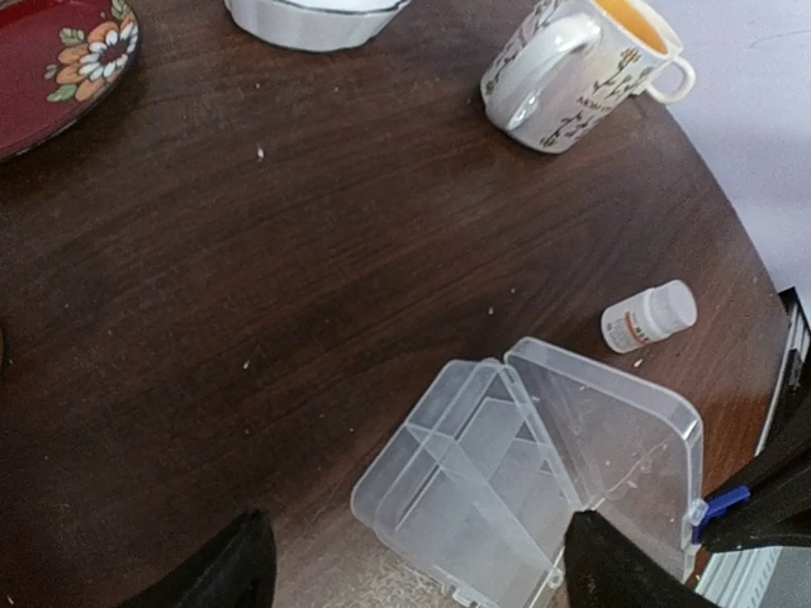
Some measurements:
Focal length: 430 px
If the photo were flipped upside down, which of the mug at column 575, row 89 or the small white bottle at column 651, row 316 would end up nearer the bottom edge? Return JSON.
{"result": "the mug"}
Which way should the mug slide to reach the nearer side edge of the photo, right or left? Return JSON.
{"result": "right"}
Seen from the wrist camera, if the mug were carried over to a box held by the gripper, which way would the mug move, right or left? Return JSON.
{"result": "left"}
